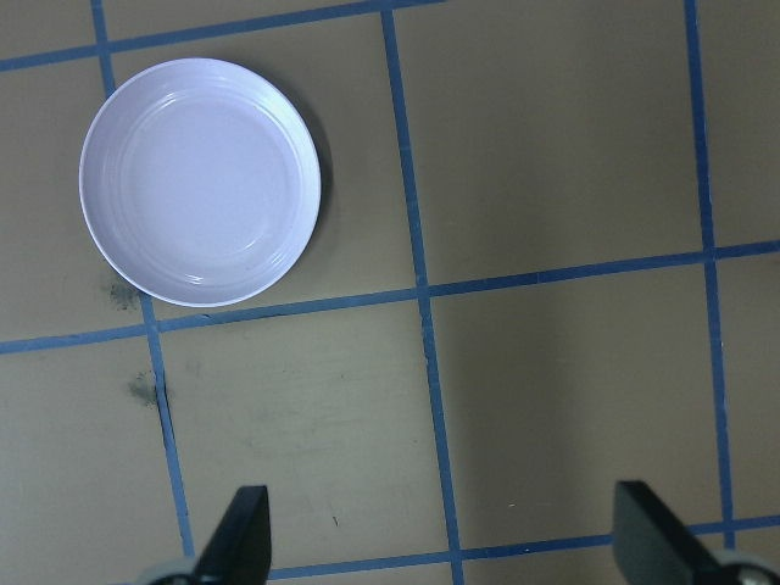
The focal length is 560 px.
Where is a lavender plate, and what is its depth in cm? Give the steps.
Position in the image: (201, 182)
Edge pixels: (190, 59), (208, 306)
Size in the image = sqrt((208 - 190)**2 + (306 - 59)**2) = 248 px
Actual size ~ 19.9 cm
Distance = focal length * actual size / size in the image = 560 * 19.9 / 248 = 44.9 cm
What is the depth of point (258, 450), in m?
0.501
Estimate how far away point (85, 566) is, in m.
0.519
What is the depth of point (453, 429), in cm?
49.2
